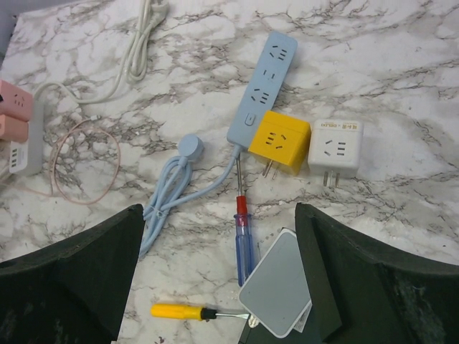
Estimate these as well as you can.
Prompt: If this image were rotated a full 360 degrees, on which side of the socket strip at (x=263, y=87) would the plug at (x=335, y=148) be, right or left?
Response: right

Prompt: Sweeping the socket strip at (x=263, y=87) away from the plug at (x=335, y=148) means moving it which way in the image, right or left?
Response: left

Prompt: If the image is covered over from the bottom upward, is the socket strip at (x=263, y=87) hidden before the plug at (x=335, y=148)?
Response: no

